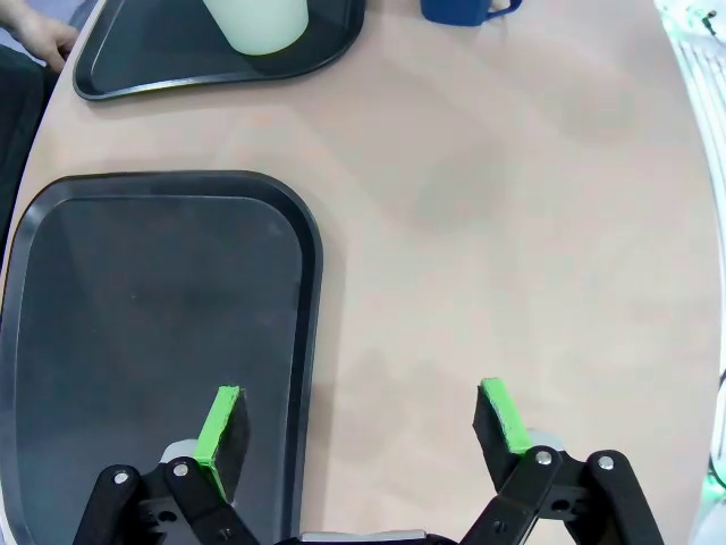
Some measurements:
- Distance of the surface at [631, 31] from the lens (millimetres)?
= 272
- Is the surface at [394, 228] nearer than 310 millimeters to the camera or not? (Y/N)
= Y
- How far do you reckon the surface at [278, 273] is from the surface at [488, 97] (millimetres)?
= 189
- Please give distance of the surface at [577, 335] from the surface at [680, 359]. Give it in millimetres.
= 92
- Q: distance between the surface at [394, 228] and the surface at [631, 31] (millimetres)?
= 304
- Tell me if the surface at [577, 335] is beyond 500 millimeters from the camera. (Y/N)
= N
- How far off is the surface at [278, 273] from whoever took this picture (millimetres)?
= 246
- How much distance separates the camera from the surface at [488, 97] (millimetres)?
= 263
